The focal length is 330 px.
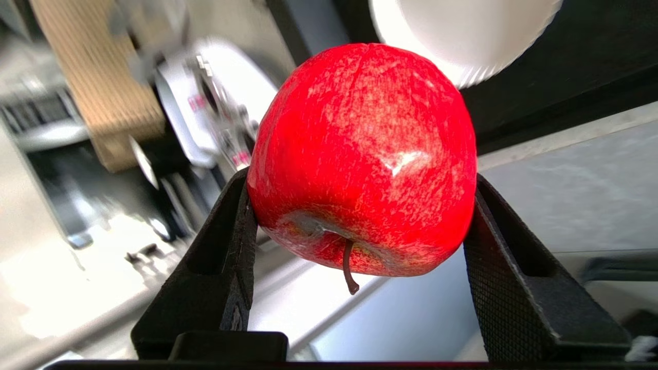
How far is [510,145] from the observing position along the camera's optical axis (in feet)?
0.607

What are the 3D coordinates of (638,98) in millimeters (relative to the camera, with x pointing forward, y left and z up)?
(131, -123, 35)

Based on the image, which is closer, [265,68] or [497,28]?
[497,28]

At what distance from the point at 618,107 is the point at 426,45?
10.5 centimetres

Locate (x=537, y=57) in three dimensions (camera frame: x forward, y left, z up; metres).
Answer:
(0.162, -0.101, 0.064)

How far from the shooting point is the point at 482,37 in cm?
17.9

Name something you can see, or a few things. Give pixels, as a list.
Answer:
- apple [364, 154]

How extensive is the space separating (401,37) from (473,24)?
43 mm

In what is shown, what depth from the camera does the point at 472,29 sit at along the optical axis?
0.181 metres

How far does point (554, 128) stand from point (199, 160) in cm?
45.0

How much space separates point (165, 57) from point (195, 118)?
0.126 meters

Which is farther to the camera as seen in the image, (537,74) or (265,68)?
(265,68)

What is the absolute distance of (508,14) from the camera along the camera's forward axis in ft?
0.541

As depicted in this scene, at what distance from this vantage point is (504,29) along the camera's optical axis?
169 mm

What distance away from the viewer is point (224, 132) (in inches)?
13.80

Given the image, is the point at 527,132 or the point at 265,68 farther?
the point at 265,68

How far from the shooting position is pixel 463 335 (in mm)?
1066

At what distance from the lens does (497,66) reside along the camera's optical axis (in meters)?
0.179
